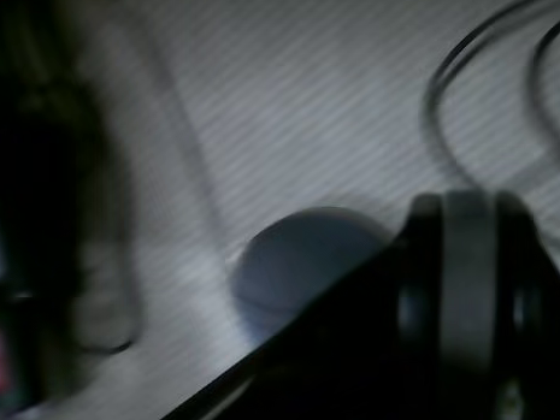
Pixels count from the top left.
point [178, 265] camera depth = 97.8 cm
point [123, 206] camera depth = 99.9 cm
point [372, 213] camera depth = 84.2 cm
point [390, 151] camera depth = 81.9 cm
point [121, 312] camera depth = 103.4 cm
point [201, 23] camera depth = 90.2 cm
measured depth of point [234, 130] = 90.6 cm
